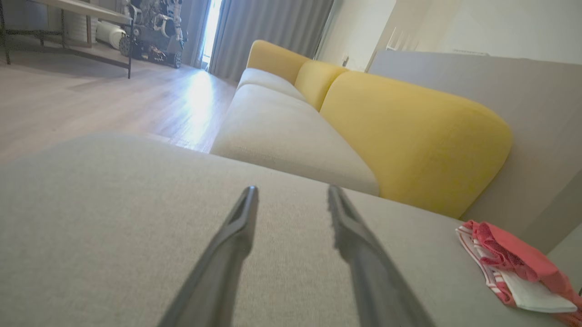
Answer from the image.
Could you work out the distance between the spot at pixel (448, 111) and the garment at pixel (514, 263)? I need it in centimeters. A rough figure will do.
about 47 cm

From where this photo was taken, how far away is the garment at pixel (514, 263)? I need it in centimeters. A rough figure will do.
about 36 cm

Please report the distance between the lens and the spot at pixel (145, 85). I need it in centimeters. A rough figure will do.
about 183 cm

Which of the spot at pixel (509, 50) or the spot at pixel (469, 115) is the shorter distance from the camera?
the spot at pixel (469, 115)

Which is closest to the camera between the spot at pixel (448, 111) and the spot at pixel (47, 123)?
the spot at pixel (448, 111)

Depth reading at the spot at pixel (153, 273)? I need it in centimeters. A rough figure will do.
about 20 cm

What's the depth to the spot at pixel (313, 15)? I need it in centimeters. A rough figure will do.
about 325 cm

